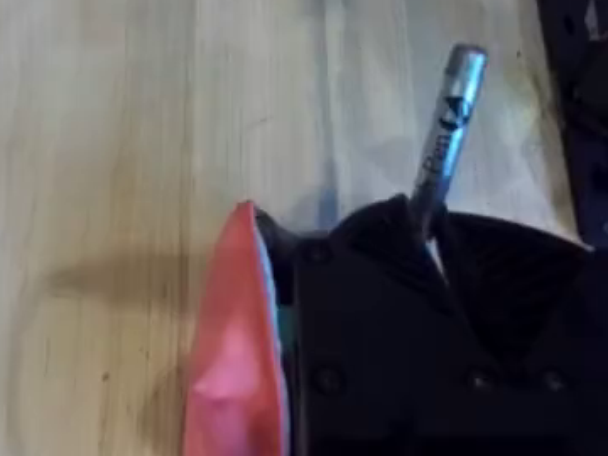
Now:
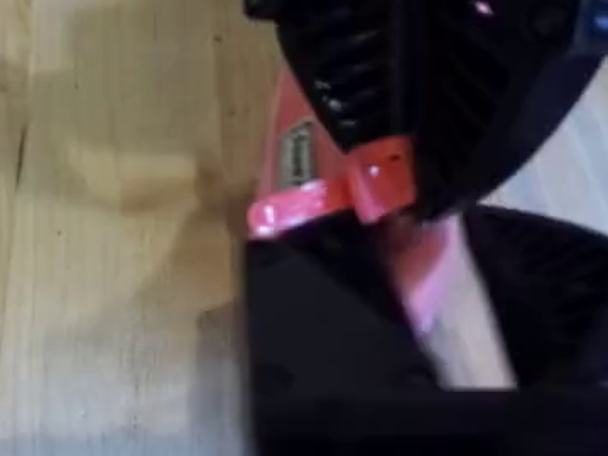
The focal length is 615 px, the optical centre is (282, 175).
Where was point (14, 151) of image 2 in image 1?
out of view
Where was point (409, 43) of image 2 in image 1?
moved
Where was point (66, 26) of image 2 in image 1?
out of view
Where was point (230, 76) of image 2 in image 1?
[114, 423]
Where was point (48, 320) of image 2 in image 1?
out of view
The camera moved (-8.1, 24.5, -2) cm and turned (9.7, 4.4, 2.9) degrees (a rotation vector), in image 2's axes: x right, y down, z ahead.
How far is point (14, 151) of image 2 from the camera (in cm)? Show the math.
In image 1: out of view, so can't triangulate
Depth ≈ 28.3 cm
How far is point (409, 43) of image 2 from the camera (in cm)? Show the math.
In image 1: it moved, so can't triangulate
Depth ≈ 13.8 cm
